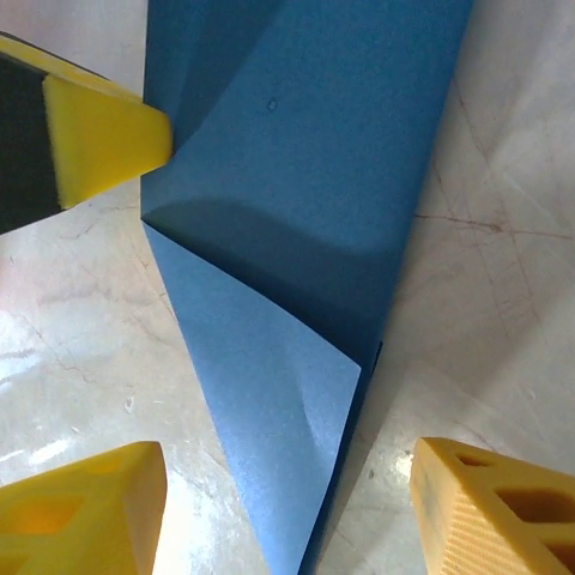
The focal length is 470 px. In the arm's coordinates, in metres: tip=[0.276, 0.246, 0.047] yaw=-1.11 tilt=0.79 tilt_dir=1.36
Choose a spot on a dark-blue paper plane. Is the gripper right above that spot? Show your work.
Dark-blue paper plane: at (302, 104)
Where the gripper would land: (375, 424)
Offset right in the picture ≈ -0.017 m
Offset up in the picture ≈ 0.085 m
Picture right, in the arm's axes = (cos(yaw), sin(yaw)) = (cos(-1.11), sin(-1.11)) = (0.445, -0.896)
Picture up, in the arm's axes = (-sin(yaw), cos(yaw)) = (0.896, 0.445)
Move = offset right * picture right + offset up * picture up = -0.017 * (0.445, -0.896) + 0.085 * (0.896, 0.445) = (0.069, 0.053) m
Goal = tip + move = (0.276, 0.246) + (0.069, 0.053) = (0.345, 0.299) m
Distance to move = sqrt(0.069^2 + 0.053^2) = 0.087 m
Lined up (within 0.02 m)? 0.087 >= 0.02, so no
